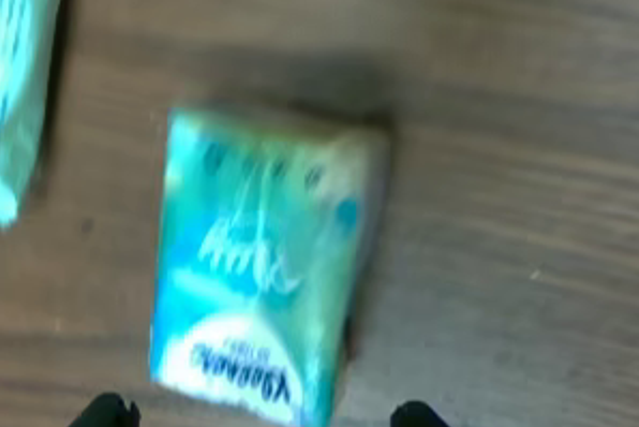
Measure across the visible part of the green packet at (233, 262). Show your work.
Actual size: about 4.1 cm
Edge pixels: (161, 250), (354, 282)
Size in the image = sqrt((354 - 161)^2 + (282 - 250)^2) = 196 px
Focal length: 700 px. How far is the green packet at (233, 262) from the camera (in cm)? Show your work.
Depth = focal length * actual size / size in the image = 700 * 4.1 / 196 = 14.6 cm
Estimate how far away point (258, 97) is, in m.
0.184
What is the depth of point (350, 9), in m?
0.172
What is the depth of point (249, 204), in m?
0.141
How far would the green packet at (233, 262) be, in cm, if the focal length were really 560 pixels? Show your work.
Depth = focal length * actual size / size in the image = 560 * 4.1 / 196 = 11.7 cm
